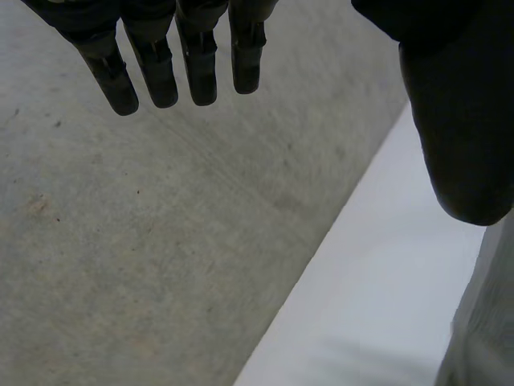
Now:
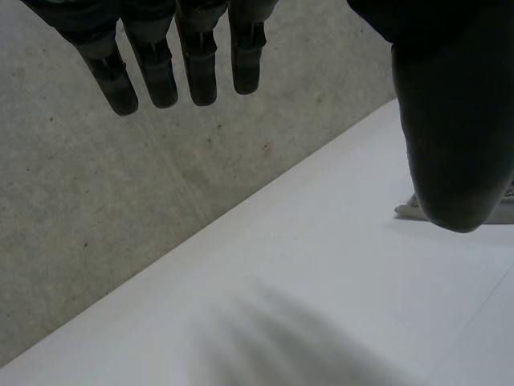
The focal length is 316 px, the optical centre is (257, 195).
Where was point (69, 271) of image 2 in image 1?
[204, 344]
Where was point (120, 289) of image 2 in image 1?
[264, 346]
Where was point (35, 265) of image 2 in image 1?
[170, 349]
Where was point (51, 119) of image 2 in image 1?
[138, 192]
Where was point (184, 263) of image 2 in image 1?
[327, 288]
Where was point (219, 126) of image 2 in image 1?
[289, 146]
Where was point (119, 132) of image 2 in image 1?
[202, 183]
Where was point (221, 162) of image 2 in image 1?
[304, 179]
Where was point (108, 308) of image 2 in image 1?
[266, 368]
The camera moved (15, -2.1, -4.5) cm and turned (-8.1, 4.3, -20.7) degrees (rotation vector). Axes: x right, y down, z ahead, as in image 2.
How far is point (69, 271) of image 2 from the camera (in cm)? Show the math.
Match in image 1: (204, 344)
Lens distortion: small
Without the rotation = (204, 344) rotated by (8.1, -4.3, 20.7) degrees = (143, 265)
Disparity in x = 143 - 69 = 74 px
Pixels from centre = 143 - 257 = -114 px
Depth = (focal length * move right - pixels from centre * move ahead) / disparity = (316 * 15 - (-114) * (-4.5)) / 74 = (4740 - 513) / 74 = 4227 / 74 = 57.1 cm
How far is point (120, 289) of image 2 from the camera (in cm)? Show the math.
Match in image 1: (264, 346)
Lens distortion: small
Without the rotation = (264, 346) rotated by (8.1, -4.3, 20.7) degrees = (197, 285)
Disparity in x = 197 - 120 = 77 px
Pixels from centre = 197 - 257 = -60 px
Depth = (focal length * move right - pixels from centre * move ahead) / disparity = (316 * 15 - (-60) * (-4.5)) / 77 = (4740 - 270) / 77 = 4470 / 77 = 58.1 cm
